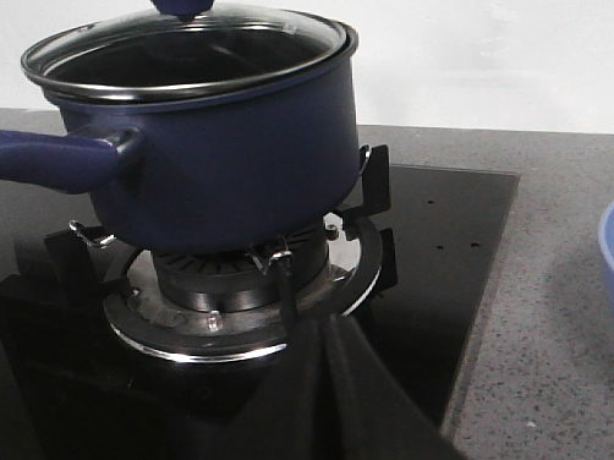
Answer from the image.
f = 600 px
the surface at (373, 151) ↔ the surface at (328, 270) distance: 8.6 centimeters
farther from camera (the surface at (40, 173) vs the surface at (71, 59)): the surface at (71, 59)
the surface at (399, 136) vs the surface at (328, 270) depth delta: 20.8 centimeters
